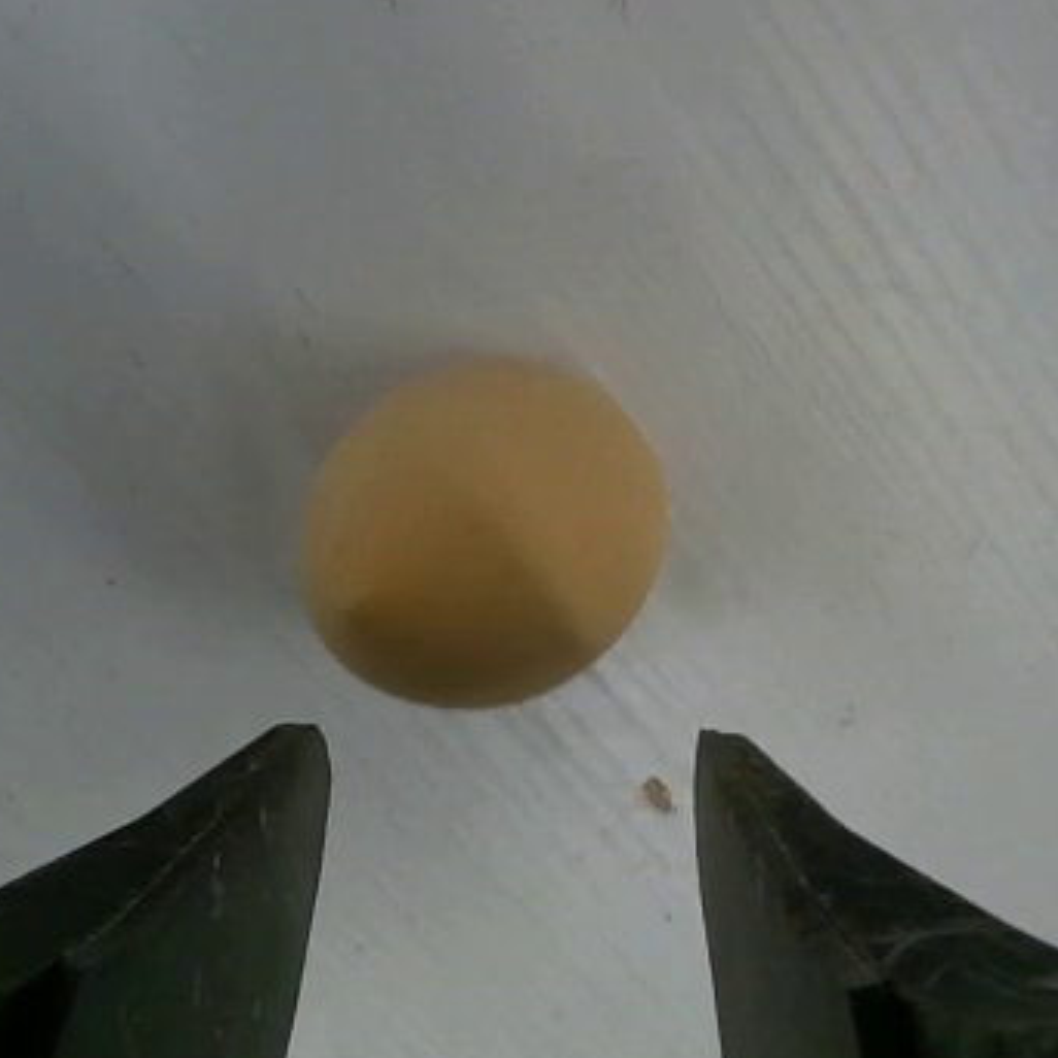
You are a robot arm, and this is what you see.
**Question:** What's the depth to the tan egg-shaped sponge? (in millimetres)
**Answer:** 136 mm

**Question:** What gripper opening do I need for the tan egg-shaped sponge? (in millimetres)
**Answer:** 46 mm

